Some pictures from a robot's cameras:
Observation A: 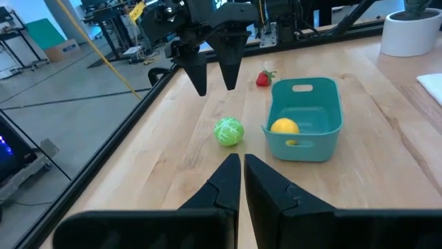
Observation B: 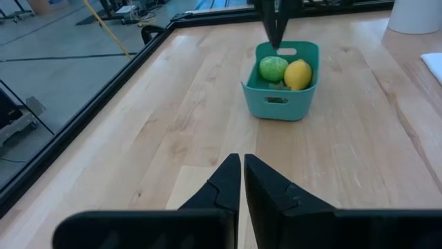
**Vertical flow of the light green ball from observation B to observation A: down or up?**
down

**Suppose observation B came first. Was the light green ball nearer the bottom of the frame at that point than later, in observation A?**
no

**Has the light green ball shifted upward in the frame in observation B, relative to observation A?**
yes

